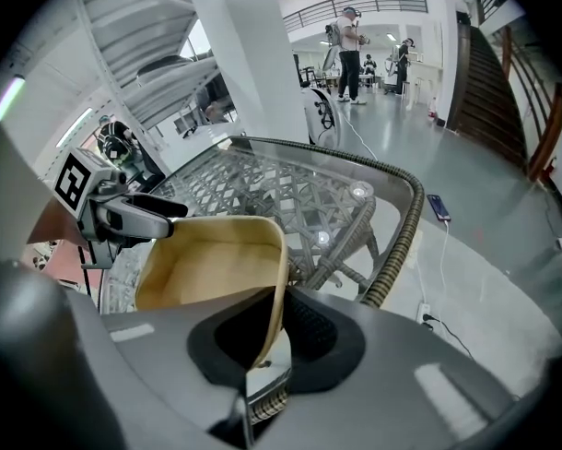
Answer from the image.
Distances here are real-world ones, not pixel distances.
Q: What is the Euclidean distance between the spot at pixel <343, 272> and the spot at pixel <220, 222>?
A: About 13.1 cm.
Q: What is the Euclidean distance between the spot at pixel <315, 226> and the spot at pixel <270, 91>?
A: About 58.6 cm.
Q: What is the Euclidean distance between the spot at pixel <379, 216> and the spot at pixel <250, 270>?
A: About 15.7 cm.
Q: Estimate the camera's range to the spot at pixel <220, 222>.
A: That's 13.6 cm.
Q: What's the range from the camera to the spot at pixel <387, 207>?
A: I'd say 14.6 cm.
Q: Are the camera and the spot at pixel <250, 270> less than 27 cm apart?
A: yes
